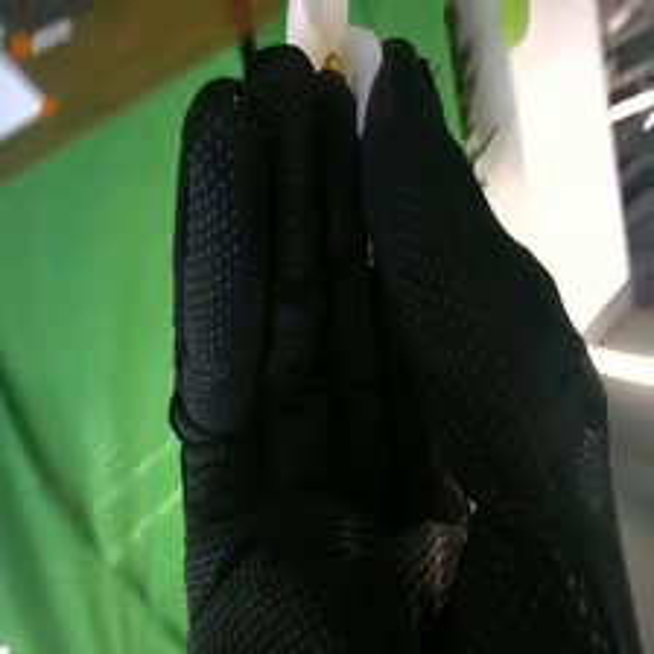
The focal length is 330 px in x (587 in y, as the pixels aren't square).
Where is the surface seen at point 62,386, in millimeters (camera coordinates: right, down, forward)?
(-853, 112, 1041)

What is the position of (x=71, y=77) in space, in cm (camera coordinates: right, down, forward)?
(-21.6, -11.6, 27.2)

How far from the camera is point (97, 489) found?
1078 millimetres

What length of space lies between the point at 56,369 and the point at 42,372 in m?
0.039

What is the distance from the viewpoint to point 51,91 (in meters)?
0.271

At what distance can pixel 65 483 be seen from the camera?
105.3 cm

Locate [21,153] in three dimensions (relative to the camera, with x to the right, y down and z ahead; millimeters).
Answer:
(-290, -91, 308)

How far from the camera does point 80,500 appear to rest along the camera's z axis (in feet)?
3.495

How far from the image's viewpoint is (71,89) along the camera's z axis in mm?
281

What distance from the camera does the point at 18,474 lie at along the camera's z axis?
1.021 meters

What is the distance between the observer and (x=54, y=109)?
11.34 inches

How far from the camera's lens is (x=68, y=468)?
3.460 feet

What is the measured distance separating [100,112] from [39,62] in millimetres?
86

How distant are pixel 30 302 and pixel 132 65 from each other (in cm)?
101.7

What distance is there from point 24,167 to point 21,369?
0.955 m

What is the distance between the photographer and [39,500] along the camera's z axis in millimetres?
1036

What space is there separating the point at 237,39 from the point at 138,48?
115 millimetres

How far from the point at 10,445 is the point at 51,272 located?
0.326 m

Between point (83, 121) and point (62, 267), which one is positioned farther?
point (62, 267)
